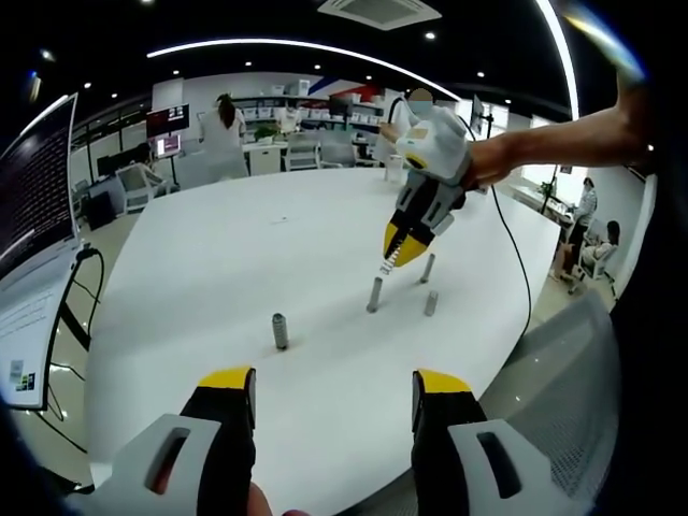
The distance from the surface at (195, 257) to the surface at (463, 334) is fifty-three centimetres.
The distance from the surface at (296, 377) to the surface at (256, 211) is fifty-four centimetres.
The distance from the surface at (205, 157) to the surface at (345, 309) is one hundred twenty-five centimetres.
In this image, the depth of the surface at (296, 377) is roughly twenty-four centimetres.
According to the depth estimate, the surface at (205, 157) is one hundred three centimetres from the camera.
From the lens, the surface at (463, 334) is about thirty-one centimetres away.
